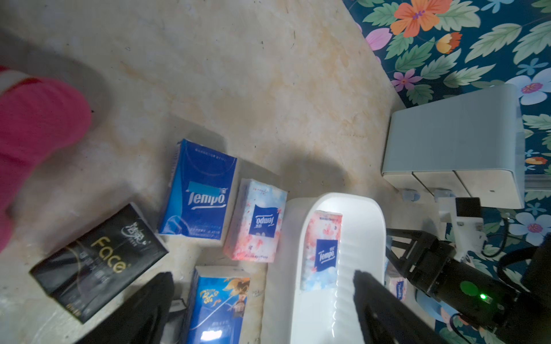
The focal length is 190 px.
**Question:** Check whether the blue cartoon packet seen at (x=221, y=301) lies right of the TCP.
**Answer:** No

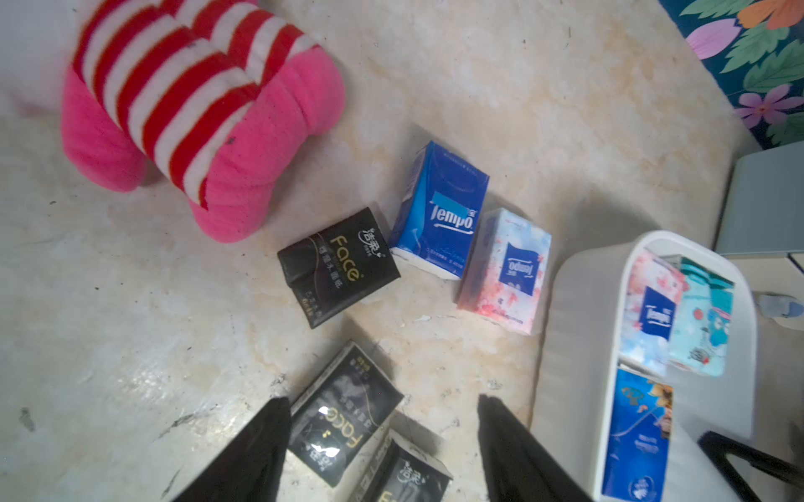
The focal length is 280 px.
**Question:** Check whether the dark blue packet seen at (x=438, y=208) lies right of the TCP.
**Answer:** Yes

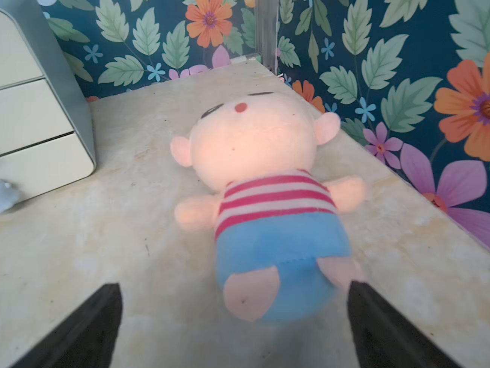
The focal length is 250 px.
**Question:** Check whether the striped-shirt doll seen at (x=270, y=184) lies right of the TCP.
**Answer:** Yes

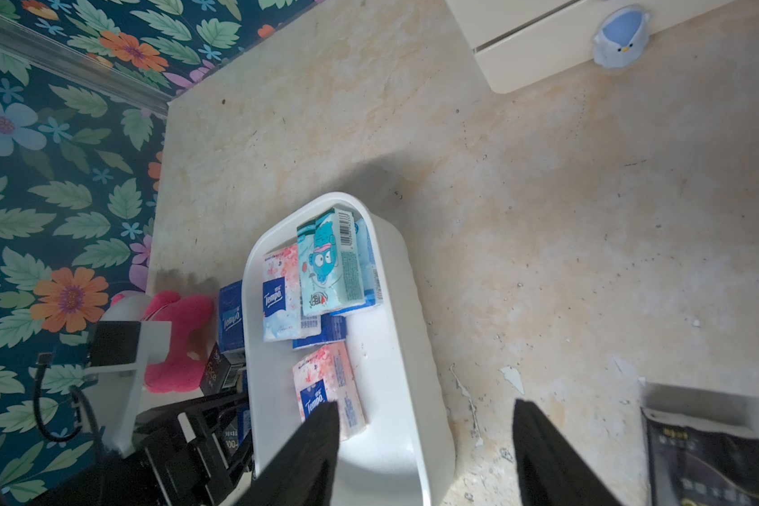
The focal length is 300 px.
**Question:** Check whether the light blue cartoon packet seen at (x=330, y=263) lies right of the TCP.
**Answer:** No

